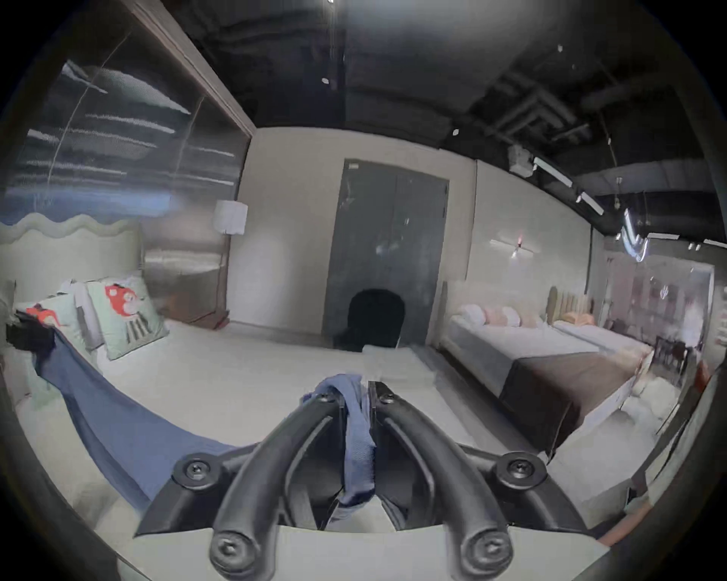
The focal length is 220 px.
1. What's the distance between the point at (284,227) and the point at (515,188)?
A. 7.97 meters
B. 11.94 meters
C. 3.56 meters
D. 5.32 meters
C
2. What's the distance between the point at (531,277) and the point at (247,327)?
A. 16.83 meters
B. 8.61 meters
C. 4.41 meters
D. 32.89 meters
C
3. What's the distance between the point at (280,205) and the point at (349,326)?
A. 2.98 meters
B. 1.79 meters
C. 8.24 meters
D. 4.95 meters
B
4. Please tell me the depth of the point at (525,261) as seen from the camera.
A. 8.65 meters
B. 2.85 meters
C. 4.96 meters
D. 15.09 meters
B
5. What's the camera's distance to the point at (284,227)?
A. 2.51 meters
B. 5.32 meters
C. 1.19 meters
A
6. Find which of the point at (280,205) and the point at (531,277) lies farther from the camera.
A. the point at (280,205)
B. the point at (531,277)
B
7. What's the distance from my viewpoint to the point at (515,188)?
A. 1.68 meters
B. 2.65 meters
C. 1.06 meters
B
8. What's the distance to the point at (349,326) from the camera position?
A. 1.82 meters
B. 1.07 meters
A
